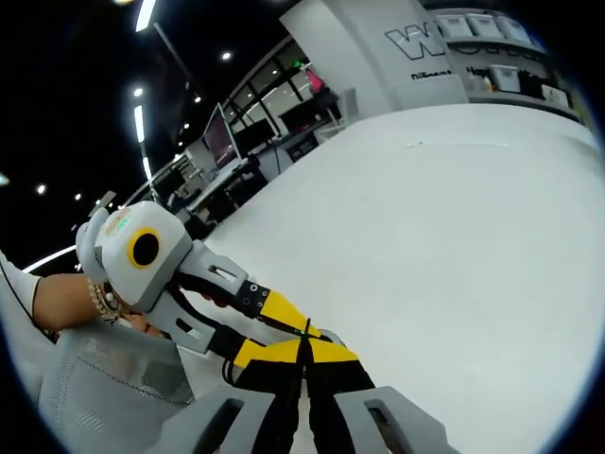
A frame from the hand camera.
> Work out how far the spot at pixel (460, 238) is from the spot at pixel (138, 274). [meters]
0.268
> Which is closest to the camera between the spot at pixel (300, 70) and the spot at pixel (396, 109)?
spot at pixel (396, 109)
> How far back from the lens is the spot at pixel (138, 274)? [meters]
0.097
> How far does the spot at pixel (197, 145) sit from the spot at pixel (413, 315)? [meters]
5.917
